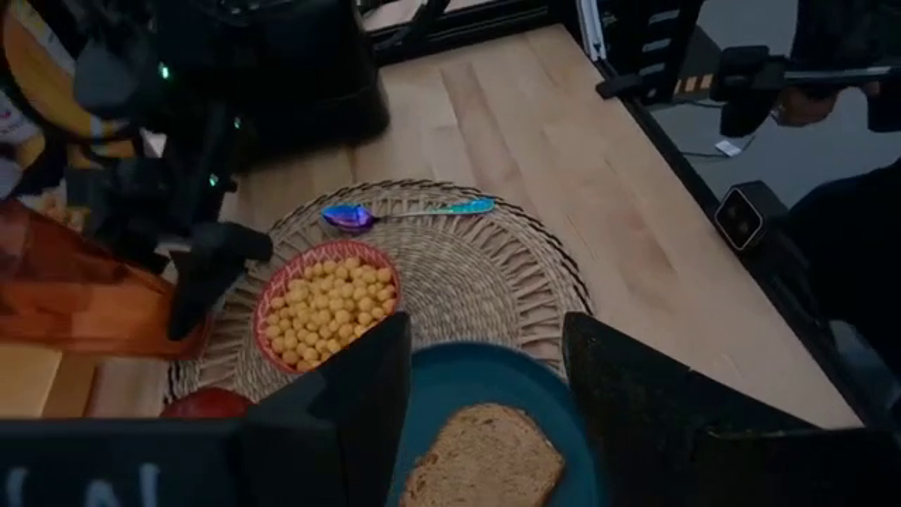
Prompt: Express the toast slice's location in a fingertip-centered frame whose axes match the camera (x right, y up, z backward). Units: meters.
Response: (0.014, -0.123, -0.202)

